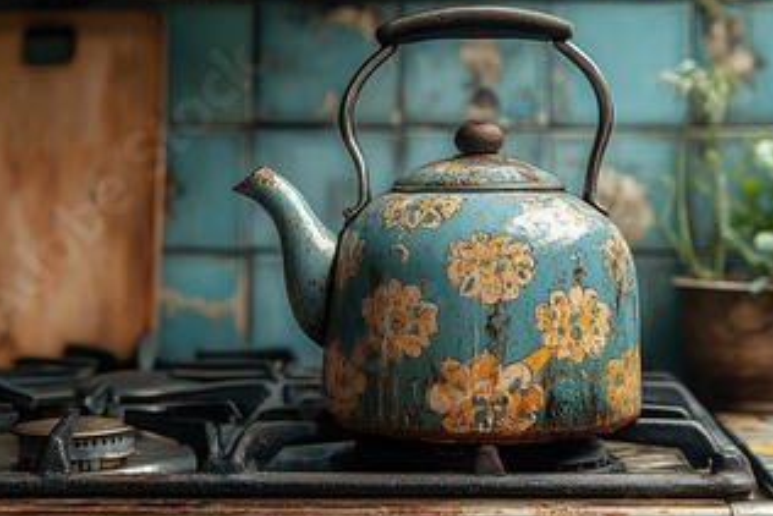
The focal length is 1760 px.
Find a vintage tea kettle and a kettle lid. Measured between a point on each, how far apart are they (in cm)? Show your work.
Vintage tea kettle: pixel (466, 277), depth ≈ 107.7 cm
Kettle lid: pixel (478, 167), depth ≈ 113.4 cm
Difference in the image plane ≈ 7.0 cm
Depth difference = 113.4 − 107.7 = 5.7 cm
Straight-line distance = √(difference in the image plane² + depth difference²) = √(7.0² + 5.7²) = 9.0 cm
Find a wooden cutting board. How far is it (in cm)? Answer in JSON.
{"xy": [45, 184], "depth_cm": 152.8}
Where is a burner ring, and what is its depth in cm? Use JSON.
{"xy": [84, 443], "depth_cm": 111.3}
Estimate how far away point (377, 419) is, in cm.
108.8
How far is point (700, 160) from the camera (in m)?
1.548
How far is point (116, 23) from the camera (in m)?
1.539
